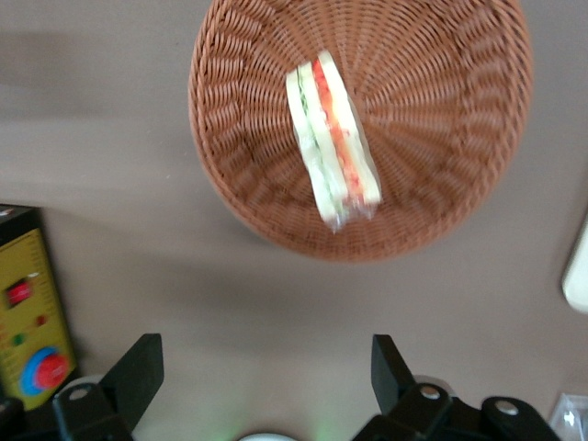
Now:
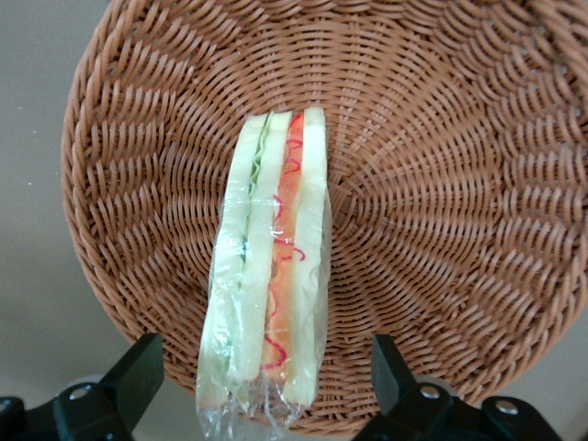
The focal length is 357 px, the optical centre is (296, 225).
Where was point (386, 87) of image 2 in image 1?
[361, 22]
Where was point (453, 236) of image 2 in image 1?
[439, 98]
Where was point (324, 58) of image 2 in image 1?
[317, 20]
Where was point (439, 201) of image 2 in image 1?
[421, 78]
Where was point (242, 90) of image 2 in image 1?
[275, 62]
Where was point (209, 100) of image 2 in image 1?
[259, 76]
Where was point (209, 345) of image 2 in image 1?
[317, 191]
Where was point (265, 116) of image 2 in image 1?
[296, 70]
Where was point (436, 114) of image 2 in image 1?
[398, 24]
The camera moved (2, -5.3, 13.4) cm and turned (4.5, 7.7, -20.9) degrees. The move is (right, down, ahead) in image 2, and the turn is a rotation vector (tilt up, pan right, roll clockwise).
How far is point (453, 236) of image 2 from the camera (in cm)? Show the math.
Match in image 1: (439, 98)
Lens distortion: small
With the camera's turn undone = (439, 98) rotated by (-4.5, -7.7, 20.9) degrees = (413, 180)
Disparity in y = 180 - 236 = -56 px
Pixels from centre = 180 - 225 = -45 px
Depth = (focal length * move down - pixels from centre * move ahead) / disparity = (357 * (-5.3) - (-45) * 13.4) / (-56) = (-1892.1 - (-603)) / (-56) = -1289.1 / (-56) = 23.0 cm
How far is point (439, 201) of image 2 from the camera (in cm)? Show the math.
Match in image 1: (421, 78)
Lens distortion: small
With the camera's turn undone = (421, 78) rotated by (-4.5, -7.7, 20.9) degrees = (404, 157)
Disparity in y = 157 - 201 = -44 px
Pixels from centre = 157 - 225 = -68 px
Depth = (focal length * move down - pixels from centre * move ahead) / disparity = (357 * (-5.3) - (-68) * 13.4) / (-44) = (-1892.1 - (-911.2)) / (-44) = -980.9 / (-44) = 22.3 cm
